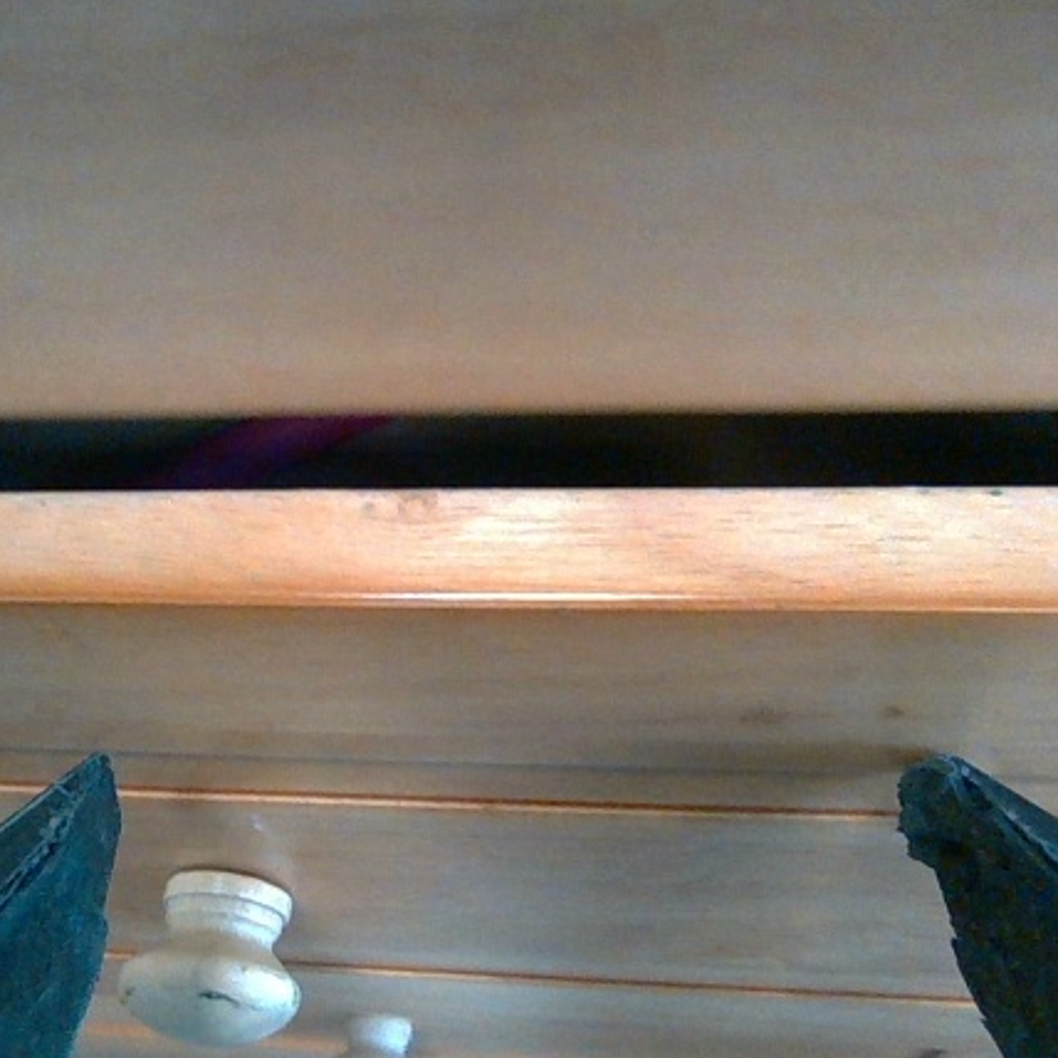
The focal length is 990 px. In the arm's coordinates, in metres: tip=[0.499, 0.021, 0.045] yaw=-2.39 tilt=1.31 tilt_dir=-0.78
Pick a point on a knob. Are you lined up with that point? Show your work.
Knob: pixel (213, 985)
Where the gripper would land if it went straight down: (498, 779)
Offset right in the picture ≈ -0.037 m
Offset up in the picture ≈ -0.008 m
Picture right, in the arm's axes = (cos(yaw), sin(yaw)) = (cos(-2.39), sin(-2.39)) = (-0.731, -0.683)
Picture up, in the arm's axes = (-sin(yaw), cos(yaw)) = (0.683, -0.731)
Move = offset right · picture right + offset up · picture up = -0.037 · (-0.731, -0.683) + (-0.008) · (0.683, -0.731) = (0.022, 0.031) m
Goal = tip + move = (0.499, 0.021) + (0.022, 0.031) = (0.521, 0.052) m
Distance to move = √(0.022² + 0.031²) = 0.038 m
Lined up (within 0.02 m)? 0.038 ≥ 0.02, so no
